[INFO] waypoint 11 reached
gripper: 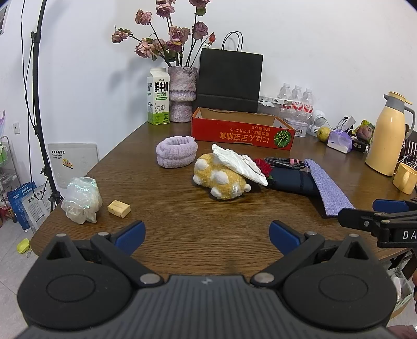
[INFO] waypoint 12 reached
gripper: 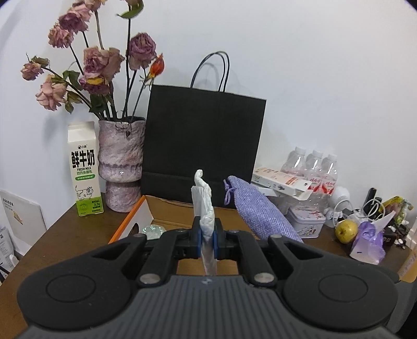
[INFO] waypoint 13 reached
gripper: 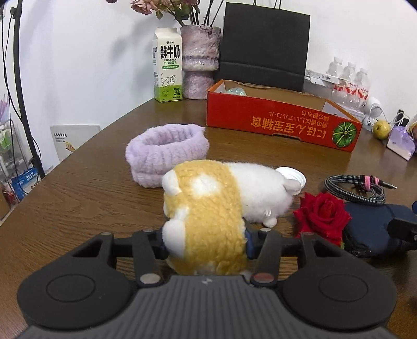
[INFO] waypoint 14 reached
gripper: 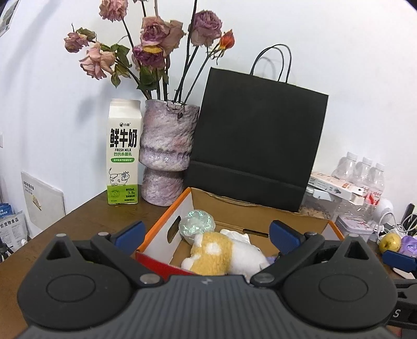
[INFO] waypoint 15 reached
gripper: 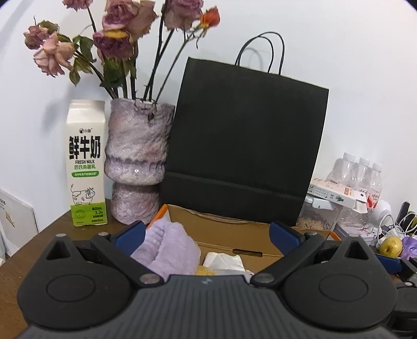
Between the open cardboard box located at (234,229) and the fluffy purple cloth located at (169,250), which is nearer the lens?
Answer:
the fluffy purple cloth
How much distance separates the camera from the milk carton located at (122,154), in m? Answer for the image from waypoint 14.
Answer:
around 0.382 metres
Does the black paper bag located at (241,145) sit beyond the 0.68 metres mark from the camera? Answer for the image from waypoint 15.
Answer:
nope
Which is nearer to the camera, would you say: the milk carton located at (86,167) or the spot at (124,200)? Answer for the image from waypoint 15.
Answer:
the milk carton located at (86,167)
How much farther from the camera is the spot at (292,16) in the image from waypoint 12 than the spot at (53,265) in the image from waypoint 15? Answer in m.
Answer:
0.334 metres
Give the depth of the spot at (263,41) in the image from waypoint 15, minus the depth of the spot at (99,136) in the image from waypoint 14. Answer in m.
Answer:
-0.203 metres
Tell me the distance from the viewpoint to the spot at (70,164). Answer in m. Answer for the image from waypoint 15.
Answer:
around 0.272 metres
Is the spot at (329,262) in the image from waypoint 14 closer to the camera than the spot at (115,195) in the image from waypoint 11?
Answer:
yep
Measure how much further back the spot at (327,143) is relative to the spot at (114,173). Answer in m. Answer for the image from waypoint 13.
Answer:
around 0.103 metres
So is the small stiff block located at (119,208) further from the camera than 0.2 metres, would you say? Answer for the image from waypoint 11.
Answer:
yep
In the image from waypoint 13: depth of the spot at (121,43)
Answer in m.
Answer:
around 0.588 metres
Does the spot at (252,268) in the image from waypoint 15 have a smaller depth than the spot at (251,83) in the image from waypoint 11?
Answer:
yep
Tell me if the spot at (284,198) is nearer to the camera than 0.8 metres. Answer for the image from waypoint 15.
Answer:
yep
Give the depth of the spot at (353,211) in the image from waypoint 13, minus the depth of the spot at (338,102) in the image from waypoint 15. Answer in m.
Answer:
-0.219 metres
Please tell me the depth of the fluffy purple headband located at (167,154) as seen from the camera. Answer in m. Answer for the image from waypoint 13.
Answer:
around 0.185 metres
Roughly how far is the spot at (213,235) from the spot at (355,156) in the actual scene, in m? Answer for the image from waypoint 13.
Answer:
around 0.388 metres
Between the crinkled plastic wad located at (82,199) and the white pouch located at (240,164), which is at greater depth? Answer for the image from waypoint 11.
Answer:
the white pouch
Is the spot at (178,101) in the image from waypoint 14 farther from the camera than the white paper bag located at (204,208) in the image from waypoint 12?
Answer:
yep
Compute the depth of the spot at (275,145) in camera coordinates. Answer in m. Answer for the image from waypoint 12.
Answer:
around 0.529 metres
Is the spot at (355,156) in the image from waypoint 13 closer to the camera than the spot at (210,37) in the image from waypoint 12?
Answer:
yep
